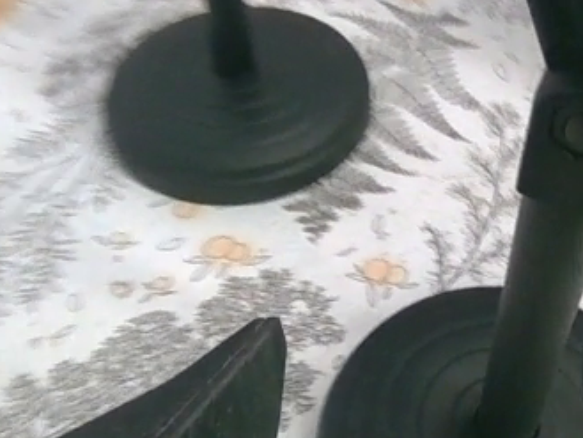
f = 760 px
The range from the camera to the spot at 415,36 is 371 millimetres.
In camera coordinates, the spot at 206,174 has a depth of 305 millimetres.
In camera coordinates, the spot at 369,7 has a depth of 389 millimetres.
